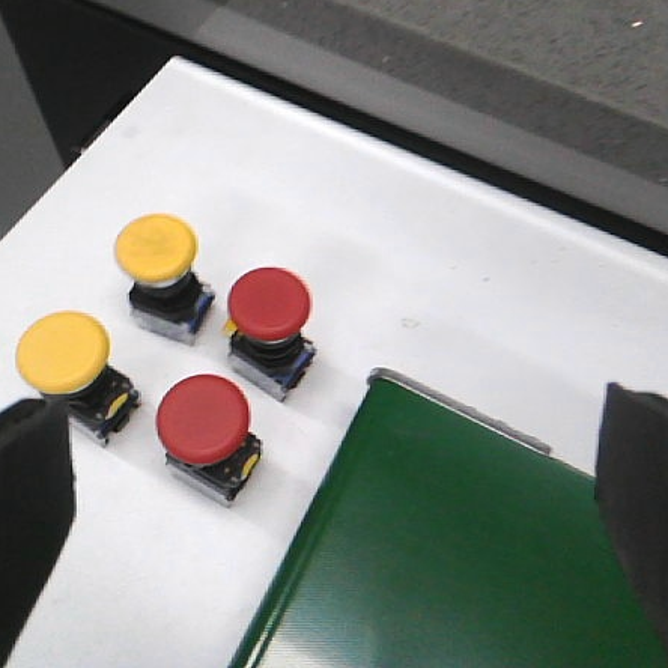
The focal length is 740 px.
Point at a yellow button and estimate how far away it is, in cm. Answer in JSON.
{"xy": [65, 348], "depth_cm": 31.8}
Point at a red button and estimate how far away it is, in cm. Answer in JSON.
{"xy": [205, 412], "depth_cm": 30.5}
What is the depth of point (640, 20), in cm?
41.8
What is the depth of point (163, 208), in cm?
44.7
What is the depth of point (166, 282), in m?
0.345
